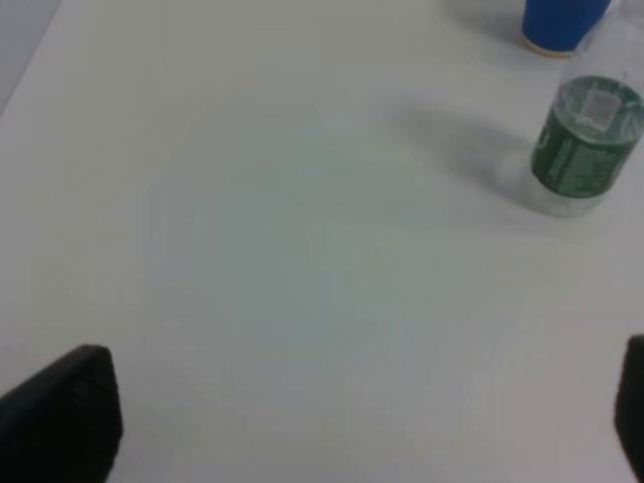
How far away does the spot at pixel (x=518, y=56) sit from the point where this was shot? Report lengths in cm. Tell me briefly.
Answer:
Approximately 52.5 centimeters.
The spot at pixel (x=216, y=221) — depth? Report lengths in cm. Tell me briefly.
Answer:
That's 40.7 centimeters.
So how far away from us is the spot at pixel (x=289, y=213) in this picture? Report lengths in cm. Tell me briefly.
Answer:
Somewhere near 41.3 centimeters.
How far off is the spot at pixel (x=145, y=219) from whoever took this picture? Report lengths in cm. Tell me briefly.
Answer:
About 40.7 centimeters from the camera.
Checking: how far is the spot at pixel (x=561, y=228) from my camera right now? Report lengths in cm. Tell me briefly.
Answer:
It's roughly 40.8 centimeters from the lens.
